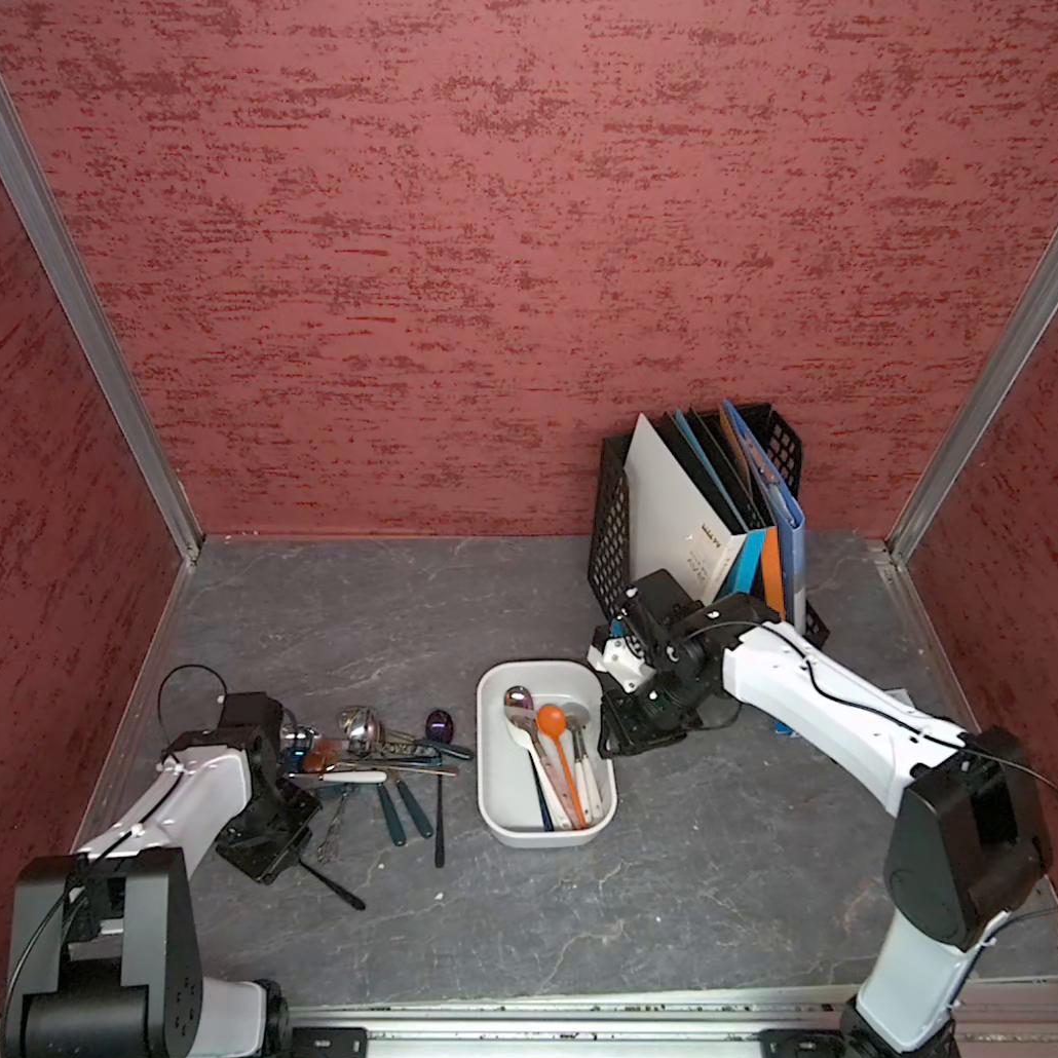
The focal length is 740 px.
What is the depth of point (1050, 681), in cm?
92.8
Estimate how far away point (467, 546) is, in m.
1.228
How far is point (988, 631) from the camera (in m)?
1.049
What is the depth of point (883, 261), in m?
0.906
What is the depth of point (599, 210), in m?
0.852
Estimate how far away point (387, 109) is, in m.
0.776
